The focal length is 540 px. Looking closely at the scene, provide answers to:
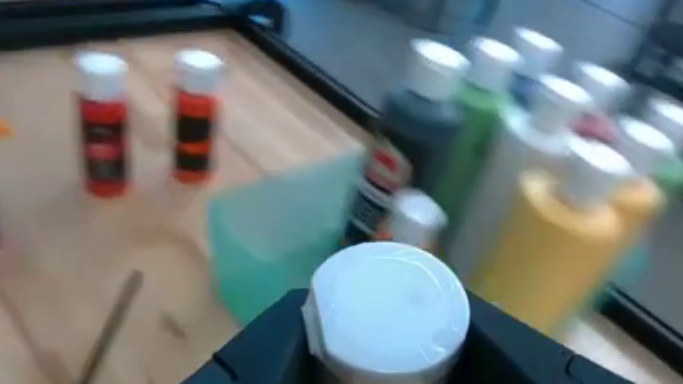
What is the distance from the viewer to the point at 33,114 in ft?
1.476

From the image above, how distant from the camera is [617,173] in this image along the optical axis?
0.798 ft

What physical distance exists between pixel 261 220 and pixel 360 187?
68mm

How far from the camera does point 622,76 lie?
2.754m

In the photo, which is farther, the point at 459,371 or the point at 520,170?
the point at 520,170

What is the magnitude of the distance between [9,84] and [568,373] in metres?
0.534

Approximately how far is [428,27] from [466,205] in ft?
10.366

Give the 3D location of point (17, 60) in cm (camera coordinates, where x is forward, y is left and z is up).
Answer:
(51.1, 30.8, 12.5)

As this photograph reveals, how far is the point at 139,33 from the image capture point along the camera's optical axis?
0.598 metres

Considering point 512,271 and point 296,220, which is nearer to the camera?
point 512,271

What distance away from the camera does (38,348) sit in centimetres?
28.7

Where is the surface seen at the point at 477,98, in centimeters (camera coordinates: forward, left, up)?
(33.3, -8.4, 5.7)

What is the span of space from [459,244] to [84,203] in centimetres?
26.6

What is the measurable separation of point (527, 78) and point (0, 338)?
1.175 ft

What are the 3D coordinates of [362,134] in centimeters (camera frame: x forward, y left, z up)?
(54.4, -2.1, 5.7)

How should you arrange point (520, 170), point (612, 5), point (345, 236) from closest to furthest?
1. point (520, 170)
2. point (345, 236)
3. point (612, 5)

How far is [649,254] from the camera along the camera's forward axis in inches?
79.00

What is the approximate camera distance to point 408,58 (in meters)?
2.805

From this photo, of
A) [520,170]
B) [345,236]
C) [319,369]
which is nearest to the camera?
[319,369]

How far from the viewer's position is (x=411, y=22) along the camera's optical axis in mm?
3319

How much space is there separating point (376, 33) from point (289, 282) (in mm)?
2862

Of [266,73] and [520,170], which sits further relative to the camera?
[266,73]

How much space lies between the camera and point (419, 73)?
11.89 inches
